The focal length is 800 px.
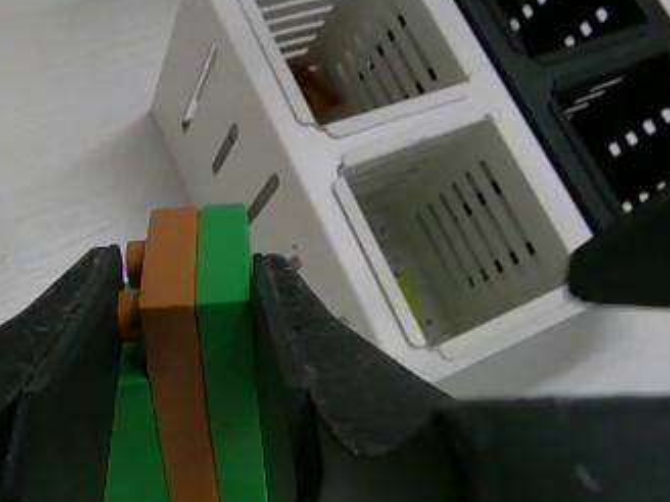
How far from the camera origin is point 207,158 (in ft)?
1.230

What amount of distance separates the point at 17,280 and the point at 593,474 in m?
0.378

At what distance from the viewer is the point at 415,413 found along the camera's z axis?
3.07 inches

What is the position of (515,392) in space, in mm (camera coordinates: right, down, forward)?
(94, 75, 453)

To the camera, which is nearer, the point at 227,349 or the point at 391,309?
the point at 227,349

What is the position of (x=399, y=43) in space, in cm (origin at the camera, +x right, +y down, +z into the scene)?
(2.9, -9.7, 37.5)

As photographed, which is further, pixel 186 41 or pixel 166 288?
pixel 186 41

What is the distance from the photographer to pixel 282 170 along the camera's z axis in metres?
0.310

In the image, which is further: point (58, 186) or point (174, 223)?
point (58, 186)

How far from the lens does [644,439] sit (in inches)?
1.41

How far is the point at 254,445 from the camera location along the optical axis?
149 mm

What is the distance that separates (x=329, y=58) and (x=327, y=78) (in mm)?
13

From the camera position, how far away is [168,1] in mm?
455

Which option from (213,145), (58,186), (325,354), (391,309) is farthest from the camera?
(58,186)

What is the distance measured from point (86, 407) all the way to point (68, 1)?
38.8 centimetres

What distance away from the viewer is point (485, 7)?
359mm

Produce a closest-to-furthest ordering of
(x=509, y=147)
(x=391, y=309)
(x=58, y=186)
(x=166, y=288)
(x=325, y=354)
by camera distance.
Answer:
1. (x=325, y=354)
2. (x=166, y=288)
3. (x=391, y=309)
4. (x=509, y=147)
5. (x=58, y=186)

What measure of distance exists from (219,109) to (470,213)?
12.4 centimetres

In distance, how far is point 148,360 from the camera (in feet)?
0.440

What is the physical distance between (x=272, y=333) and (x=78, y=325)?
2.6cm

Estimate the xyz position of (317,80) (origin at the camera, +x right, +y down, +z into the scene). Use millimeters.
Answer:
(-10, -94, 438)

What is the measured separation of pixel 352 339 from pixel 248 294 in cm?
3.5

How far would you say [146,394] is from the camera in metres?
0.139
